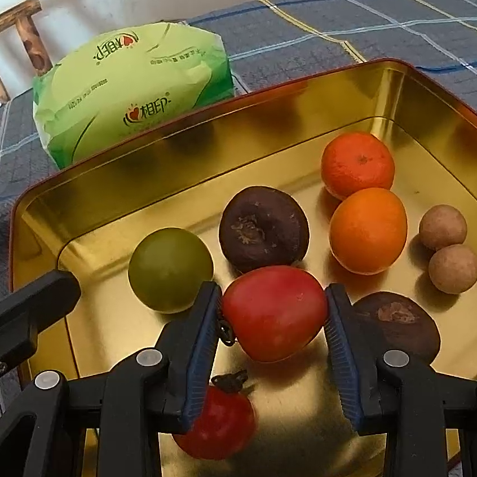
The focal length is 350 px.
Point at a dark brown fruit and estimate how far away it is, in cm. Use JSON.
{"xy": [264, 227], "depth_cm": 14.9}
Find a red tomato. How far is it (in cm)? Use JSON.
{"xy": [276, 308], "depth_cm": 10.2}
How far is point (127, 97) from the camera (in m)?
0.19
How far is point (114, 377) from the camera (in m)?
0.07
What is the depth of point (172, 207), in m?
0.19
